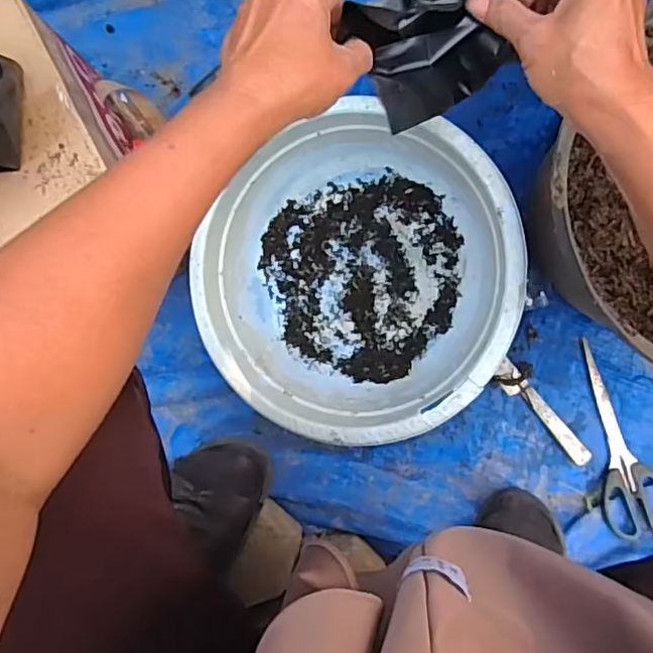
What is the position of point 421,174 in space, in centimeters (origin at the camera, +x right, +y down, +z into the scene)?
(9.9, -15.8, 58.3)

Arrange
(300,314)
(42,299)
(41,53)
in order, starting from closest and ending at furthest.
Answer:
(42,299)
(41,53)
(300,314)

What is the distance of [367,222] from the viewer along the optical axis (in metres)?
0.615

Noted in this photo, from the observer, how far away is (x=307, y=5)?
292 millimetres

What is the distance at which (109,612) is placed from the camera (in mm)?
305

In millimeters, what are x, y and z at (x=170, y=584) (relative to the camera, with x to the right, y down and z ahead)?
(-84, 137, 337)

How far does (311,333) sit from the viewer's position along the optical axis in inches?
25.23

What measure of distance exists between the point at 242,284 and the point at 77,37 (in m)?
0.361

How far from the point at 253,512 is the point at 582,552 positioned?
33.6 cm

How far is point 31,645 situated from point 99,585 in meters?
0.037

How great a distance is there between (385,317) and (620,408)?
26.8 cm

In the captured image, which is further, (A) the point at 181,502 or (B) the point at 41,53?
(A) the point at 181,502

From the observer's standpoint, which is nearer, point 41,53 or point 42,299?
point 42,299

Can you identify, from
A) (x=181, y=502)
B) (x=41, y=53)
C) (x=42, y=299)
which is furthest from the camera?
(x=181, y=502)

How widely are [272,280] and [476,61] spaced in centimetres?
34.2

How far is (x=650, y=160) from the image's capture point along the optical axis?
270 mm

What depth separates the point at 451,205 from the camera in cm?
58.0

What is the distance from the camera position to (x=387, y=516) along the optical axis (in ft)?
2.024

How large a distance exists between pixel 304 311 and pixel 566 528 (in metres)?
0.353

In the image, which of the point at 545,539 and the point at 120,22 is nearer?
the point at 545,539

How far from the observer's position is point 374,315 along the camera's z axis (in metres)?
0.622

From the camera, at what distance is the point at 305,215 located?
633 mm

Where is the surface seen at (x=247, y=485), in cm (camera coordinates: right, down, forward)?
(-7.6, 14.9, 58.8)
